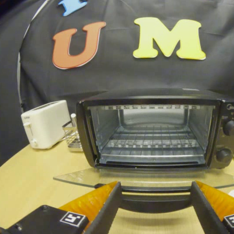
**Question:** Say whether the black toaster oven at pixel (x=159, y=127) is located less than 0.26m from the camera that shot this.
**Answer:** no

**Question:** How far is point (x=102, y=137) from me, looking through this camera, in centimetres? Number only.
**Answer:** 35

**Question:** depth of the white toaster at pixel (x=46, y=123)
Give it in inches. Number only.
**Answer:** 19

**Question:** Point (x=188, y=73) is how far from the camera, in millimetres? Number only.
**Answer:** 570

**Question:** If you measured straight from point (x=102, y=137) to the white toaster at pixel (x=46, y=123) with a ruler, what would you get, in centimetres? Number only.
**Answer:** 28

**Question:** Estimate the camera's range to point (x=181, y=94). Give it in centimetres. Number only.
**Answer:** 26

